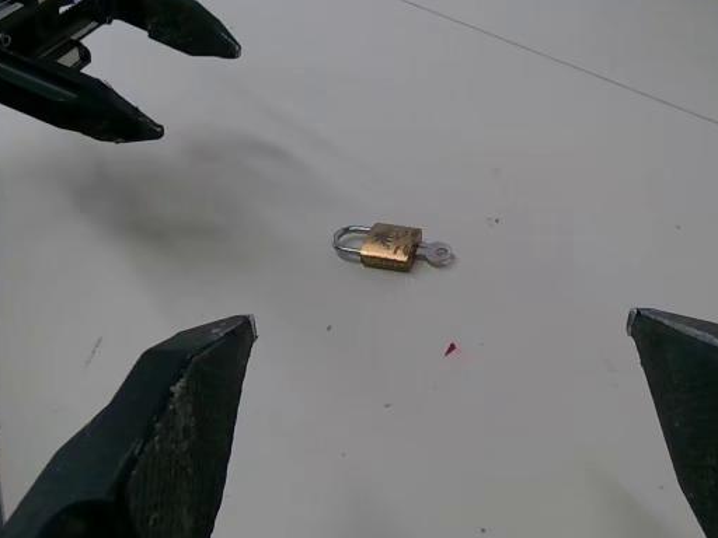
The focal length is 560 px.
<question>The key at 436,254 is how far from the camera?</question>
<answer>About 249 mm.</answer>
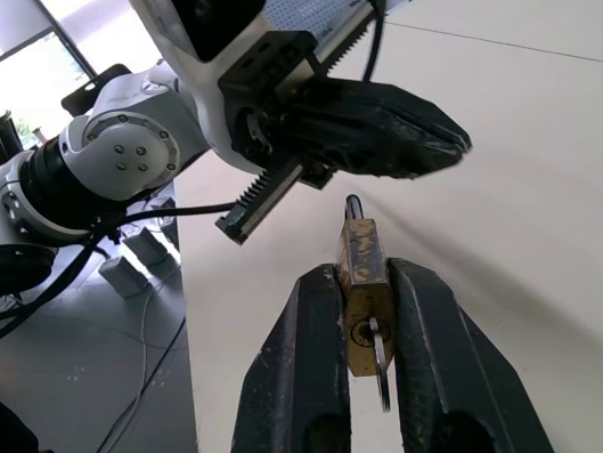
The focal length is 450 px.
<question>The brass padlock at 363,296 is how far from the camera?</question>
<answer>About 85 mm.</answer>
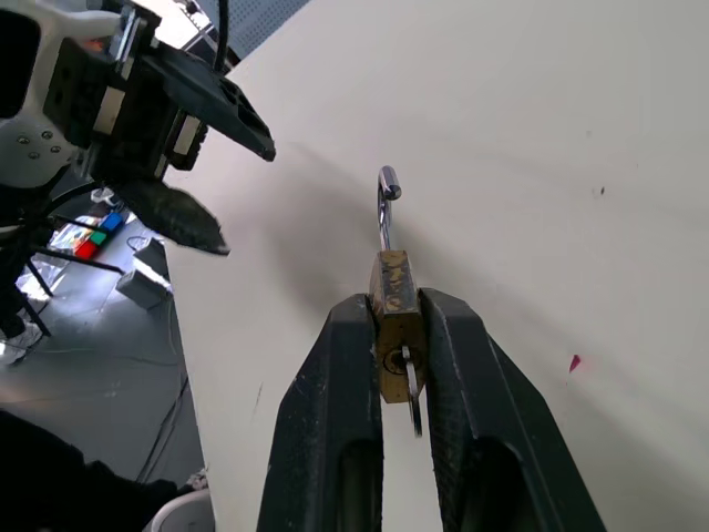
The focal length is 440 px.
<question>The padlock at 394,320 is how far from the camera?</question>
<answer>About 86 mm.</answer>
